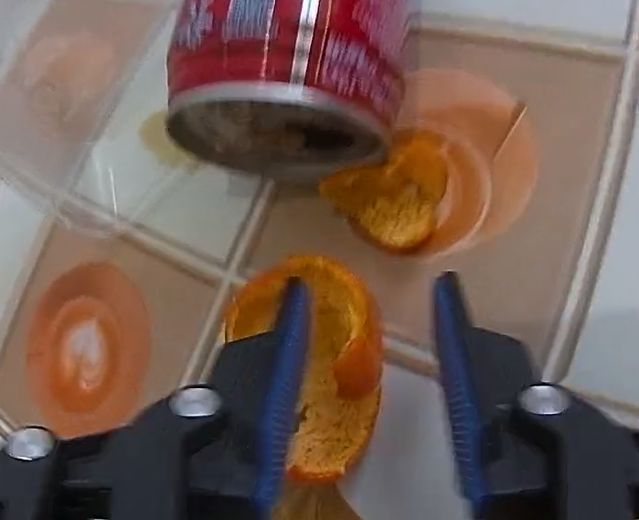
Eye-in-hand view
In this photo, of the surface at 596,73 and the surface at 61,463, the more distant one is the surface at 596,73.
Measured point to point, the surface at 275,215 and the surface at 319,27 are 6.8 cm apart.
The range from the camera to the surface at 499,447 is 7.6 cm.
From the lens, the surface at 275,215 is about 17.1 cm away.
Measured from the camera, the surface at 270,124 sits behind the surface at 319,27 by 2.2 cm.
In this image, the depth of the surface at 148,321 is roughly 18.0 cm.
